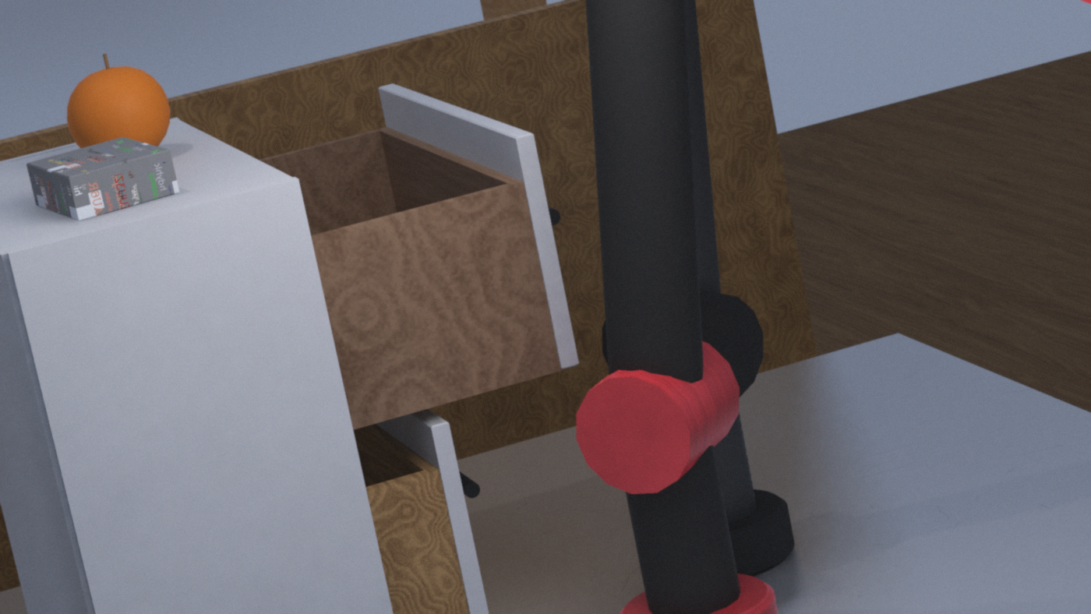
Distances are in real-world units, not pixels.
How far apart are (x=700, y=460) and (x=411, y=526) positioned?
19.9 cm

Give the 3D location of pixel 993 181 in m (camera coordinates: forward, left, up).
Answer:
(6.264, -0.896, 0.252)

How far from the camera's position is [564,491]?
2.340 m

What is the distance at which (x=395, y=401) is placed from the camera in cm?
196.5

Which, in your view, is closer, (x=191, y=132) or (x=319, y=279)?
(x=319, y=279)

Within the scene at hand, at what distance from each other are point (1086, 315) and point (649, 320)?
343.8cm

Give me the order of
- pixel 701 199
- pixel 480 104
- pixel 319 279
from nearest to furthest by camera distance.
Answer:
pixel 319 279 → pixel 701 199 → pixel 480 104

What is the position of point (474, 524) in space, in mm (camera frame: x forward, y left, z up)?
(2305, 53, -160)

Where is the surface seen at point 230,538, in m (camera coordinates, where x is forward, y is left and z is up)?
(1.928, 0.194, -0.142)

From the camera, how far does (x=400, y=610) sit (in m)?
1.991

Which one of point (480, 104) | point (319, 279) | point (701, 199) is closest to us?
point (319, 279)

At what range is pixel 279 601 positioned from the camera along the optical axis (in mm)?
1945

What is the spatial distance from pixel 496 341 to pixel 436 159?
188 millimetres

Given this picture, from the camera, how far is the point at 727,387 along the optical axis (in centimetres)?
192.8

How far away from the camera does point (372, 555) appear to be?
1961mm

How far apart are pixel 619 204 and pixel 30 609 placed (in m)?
0.602

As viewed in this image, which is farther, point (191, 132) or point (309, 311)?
point (191, 132)

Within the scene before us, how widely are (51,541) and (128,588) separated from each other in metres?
0.104

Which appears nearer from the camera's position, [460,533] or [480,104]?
[460,533]

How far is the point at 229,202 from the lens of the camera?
1.891 m

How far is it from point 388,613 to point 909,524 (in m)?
0.379

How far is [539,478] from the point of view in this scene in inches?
93.86

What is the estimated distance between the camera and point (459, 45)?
2.643m
